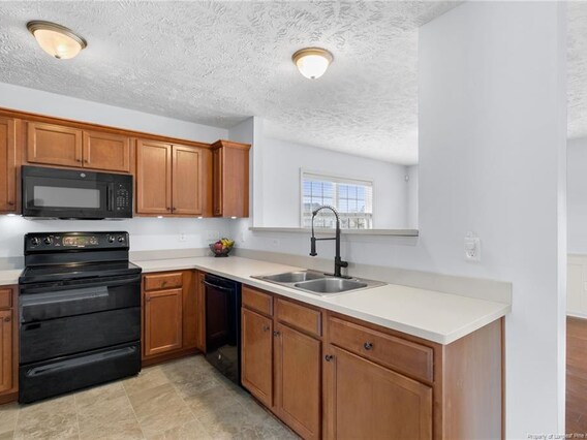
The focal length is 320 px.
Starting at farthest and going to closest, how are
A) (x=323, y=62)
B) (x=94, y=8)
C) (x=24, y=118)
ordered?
(x=24, y=118), (x=323, y=62), (x=94, y=8)

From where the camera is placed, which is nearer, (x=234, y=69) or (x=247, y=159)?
(x=234, y=69)

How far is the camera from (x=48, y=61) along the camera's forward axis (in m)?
2.43

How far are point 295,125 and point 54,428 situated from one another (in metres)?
3.47

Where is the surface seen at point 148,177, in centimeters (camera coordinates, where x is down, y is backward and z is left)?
(-42, -322, 143)

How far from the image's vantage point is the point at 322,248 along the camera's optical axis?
256cm

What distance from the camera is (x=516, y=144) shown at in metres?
1.51

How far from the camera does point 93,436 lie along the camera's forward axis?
6.52 ft

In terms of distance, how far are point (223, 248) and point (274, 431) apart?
2.09 metres

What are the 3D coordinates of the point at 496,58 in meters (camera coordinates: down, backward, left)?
(-0.82, -1.57, -1.03)

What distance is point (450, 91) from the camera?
1.76m

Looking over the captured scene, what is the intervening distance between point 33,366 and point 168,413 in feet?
3.46

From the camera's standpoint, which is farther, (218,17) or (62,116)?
(62,116)

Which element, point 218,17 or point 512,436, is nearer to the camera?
point 512,436

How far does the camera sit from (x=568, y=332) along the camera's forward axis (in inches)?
141

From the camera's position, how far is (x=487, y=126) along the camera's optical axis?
5.28ft

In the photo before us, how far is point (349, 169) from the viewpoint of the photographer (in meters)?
5.64

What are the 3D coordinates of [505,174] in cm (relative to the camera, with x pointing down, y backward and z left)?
(-23, -154, -106)

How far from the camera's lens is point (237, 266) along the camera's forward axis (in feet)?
9.44

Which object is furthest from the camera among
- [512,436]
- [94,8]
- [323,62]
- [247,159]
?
[247,159]

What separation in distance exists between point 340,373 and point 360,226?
451 cm

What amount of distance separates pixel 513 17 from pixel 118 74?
2.72m

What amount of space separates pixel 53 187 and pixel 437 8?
120 inches
